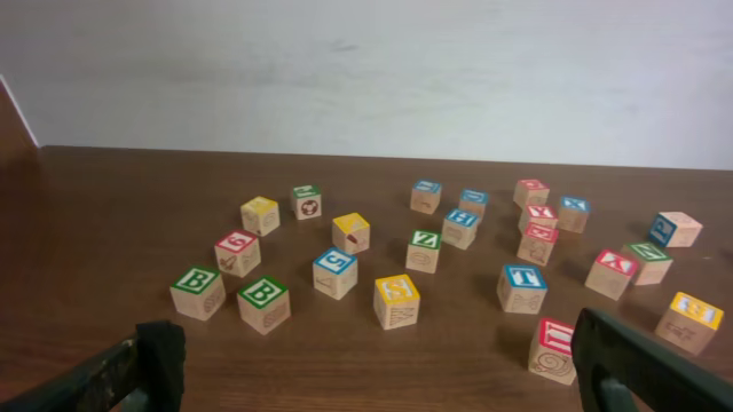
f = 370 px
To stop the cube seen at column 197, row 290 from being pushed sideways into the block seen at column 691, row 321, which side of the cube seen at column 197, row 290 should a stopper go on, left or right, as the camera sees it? Right.
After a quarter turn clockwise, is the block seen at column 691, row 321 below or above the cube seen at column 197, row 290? Below.
